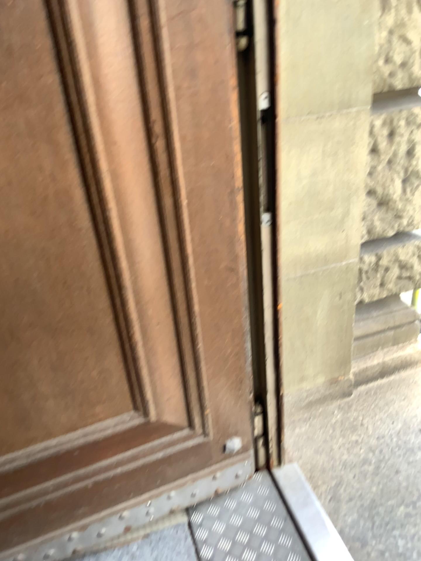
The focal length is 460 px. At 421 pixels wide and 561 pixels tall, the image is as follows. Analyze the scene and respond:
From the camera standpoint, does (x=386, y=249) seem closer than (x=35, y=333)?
No

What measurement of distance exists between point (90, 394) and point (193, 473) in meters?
0.48

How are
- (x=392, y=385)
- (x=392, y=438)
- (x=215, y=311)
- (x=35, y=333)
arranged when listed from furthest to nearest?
(x=392, y=385)
(x=392, y=438)
(x=215, y=311)
(x=35, y=333)

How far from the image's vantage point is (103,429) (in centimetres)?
126

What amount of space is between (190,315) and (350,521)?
847mm

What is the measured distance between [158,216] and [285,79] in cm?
53

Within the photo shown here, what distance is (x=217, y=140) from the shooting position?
1057 millimetres

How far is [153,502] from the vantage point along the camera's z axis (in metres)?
1.45

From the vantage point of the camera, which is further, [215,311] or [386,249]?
[386,249]

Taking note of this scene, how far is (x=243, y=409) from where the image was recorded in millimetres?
1447

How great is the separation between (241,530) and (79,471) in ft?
1.84

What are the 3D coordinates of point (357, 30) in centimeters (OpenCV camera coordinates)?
(40, -69, 128)

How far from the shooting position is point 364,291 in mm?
1802

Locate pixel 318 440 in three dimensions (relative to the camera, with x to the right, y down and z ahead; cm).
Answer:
(40, 60, 173)

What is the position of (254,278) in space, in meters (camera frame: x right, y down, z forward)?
(0.12, 0.00, 1.33)

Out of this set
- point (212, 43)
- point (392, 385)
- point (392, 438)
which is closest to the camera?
point (212, 43)

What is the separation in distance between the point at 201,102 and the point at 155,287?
1.45 feet

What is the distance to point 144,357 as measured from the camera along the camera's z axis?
1201 mm

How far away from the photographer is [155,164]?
3.36ft

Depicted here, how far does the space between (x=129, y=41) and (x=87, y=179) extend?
28 centimetres

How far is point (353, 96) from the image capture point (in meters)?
1.36

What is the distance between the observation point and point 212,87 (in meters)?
1.00

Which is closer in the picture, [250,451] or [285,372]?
[250,451]
